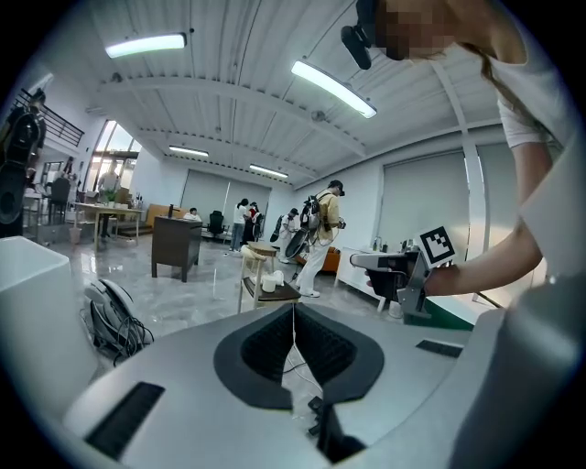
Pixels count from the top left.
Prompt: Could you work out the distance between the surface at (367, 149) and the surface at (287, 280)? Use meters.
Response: Roughly 3.1 metres.

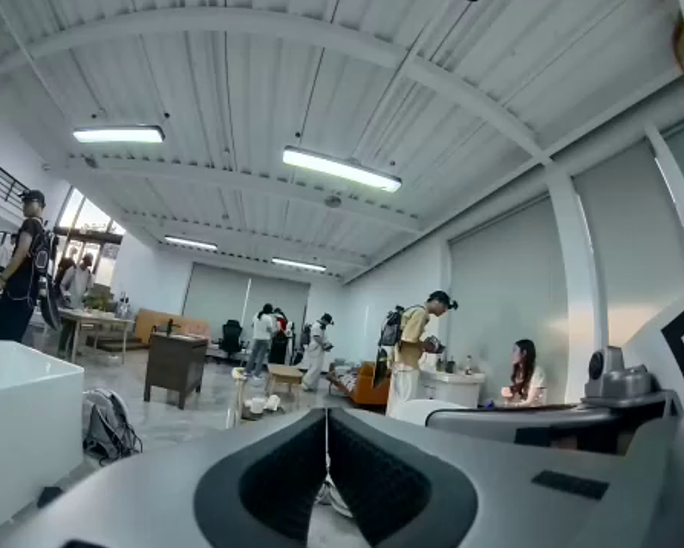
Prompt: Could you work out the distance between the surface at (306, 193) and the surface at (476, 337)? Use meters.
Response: Roughly 2.7 metres.

